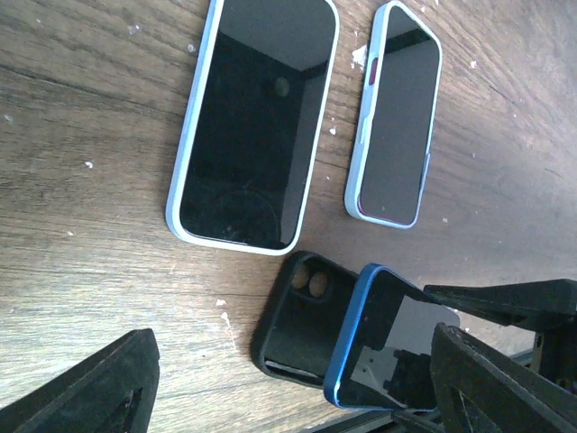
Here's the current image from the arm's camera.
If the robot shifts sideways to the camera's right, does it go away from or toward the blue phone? Toward
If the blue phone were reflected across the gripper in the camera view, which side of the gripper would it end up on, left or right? Left
